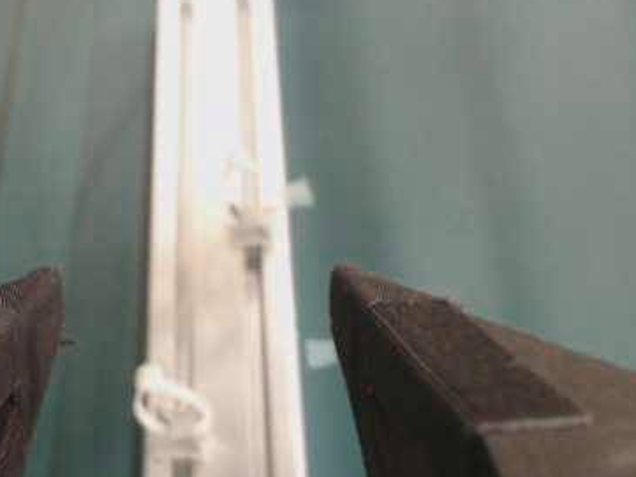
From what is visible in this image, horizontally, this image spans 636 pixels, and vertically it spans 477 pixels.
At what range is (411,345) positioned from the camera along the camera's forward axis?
113mm

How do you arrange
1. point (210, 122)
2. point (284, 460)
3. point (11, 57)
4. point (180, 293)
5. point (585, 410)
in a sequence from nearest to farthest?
point (585, 410)
point (284, 460)
point (180, 293)
point (210, 122)
point (11, 57)

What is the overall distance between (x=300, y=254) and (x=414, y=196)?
62mm

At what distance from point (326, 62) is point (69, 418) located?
0.235 metres

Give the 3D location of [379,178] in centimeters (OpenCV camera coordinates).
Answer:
(2.9, -2.8, 53.8)

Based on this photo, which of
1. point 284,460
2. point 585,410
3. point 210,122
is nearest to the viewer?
point 585,410

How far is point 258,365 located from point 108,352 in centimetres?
7.4

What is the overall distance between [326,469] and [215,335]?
71 mm

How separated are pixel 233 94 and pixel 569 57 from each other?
17.3 cm

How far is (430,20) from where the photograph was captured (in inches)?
23.81

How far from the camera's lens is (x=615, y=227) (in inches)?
20.18

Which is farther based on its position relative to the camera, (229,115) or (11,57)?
(11,57)

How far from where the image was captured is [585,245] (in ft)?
1.663

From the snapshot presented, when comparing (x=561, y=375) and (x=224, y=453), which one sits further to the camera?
(x=224, y=453)

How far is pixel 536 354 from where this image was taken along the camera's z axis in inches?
4.26

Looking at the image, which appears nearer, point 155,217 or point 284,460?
point 284,460

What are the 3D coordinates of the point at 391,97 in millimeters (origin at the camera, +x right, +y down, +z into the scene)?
(37, -71, 571)

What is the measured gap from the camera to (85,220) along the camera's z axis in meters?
0.531

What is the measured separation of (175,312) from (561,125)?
213 millimetres

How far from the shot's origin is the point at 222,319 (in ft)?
1.536

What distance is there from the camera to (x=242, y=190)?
0.512 metres

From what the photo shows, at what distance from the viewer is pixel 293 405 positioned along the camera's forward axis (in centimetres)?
44.2

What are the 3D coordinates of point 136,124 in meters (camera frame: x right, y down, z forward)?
(-0.093, -0.058, 0.567)
